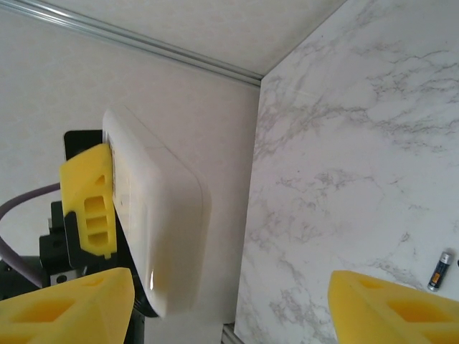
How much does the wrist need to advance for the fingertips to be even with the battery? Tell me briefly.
15.4 centimeters or so.
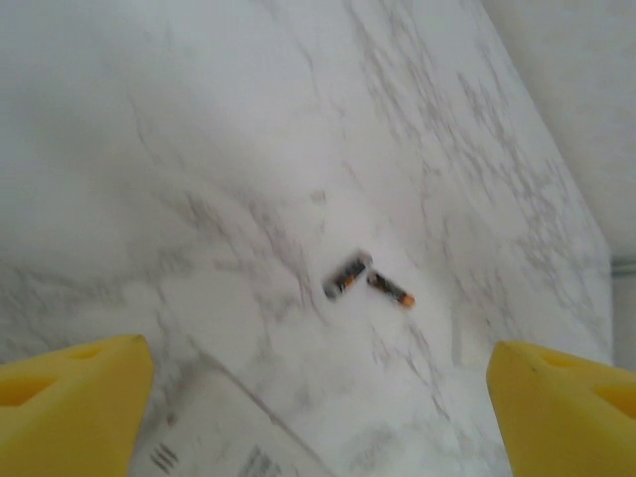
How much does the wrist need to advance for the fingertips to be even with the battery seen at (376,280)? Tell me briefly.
14.4 centimeters or so.
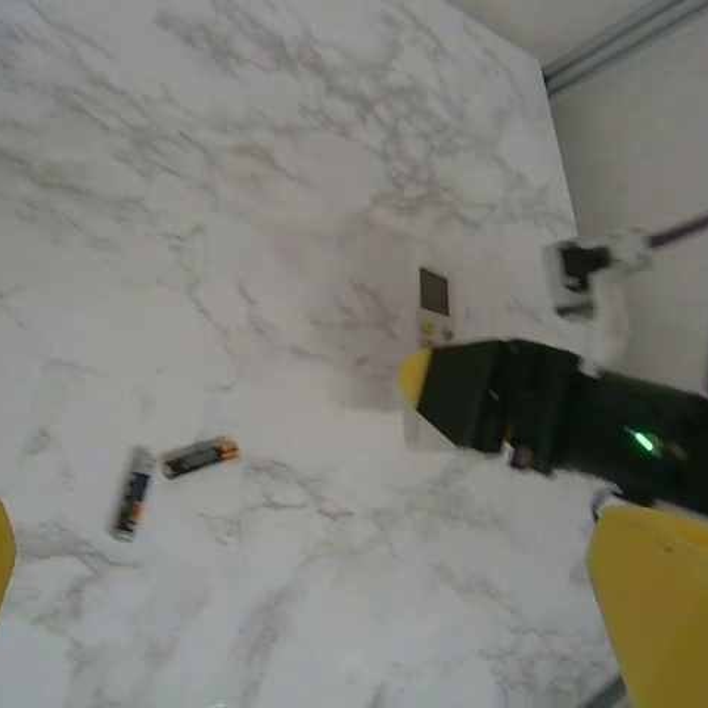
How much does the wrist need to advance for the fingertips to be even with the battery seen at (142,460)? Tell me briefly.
16.2 centimeters or so.
